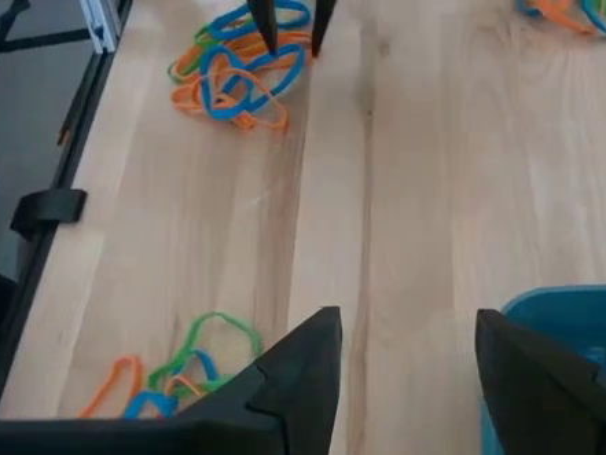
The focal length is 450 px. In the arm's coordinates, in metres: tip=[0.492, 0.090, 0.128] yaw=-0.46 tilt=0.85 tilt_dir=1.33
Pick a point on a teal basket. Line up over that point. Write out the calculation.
Teal basket: pixel (597, 316)
Where the gripper would land: (451, 398)
Offset right in the picture ≈ 0.065 m
Offset up in the picture ≈ 0.026 m
Picture right, in the arm's axes = (cos(yaw), sin(yaw)) = (cos(-0.46), sin(-0.46)) = (0.896, -0.444)
Picture up, in the arm's axes = (-sin(yaw), cos(yaw)) = (0.444, 0.896)
Move = offset right × picture right + offset up × picture up = 0.065 × (0.896, -0.444) + 0.026 × (0.444, 0.896) = (0.070, -0.006) m
Target = tip + move = (0.492, 0.090) + (0.070, -0.006) = (0.562, 0.084) m
Length of the move = √(0.070² + (-0.006)²) = 0.070 m
Lined up before the move (within 0.02 m)? 0.070 ≥ 0.02, so no
